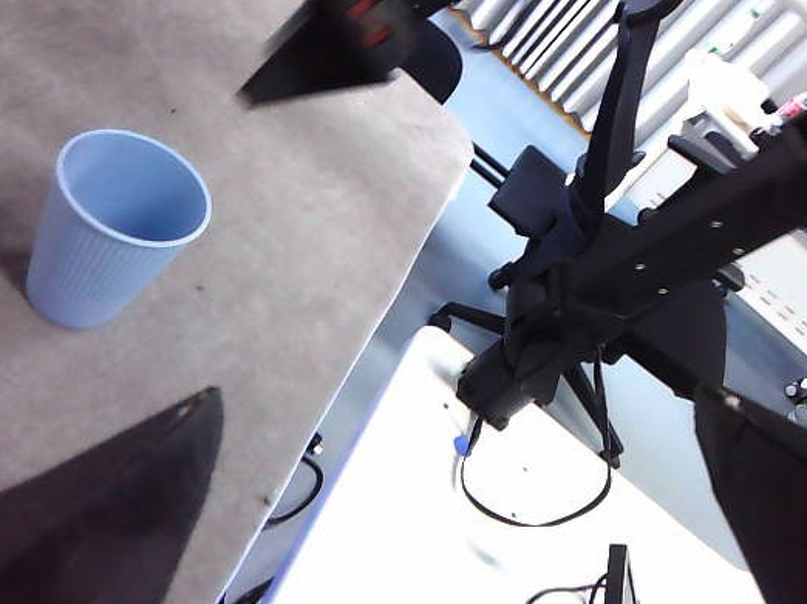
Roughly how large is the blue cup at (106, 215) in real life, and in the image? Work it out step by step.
Physical size ≈ 12.0 cm
Opposite edges: (27, 291), (172, 152)
Size in pixels = √((172 - 27)² + (291 - 152)²) = 201 px
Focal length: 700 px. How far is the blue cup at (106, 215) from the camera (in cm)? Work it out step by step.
Depth = focal length · physical size / size in pixels = 700 · 12.0 / 201 = 41.8 cm
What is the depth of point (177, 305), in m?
0.495
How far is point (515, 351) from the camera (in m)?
0.563
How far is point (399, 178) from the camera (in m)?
0.773
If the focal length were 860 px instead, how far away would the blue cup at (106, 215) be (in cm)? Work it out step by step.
Depth = focal length · physical size / size in pixels = 860 · 12.0 / 201 = 51.3 cm
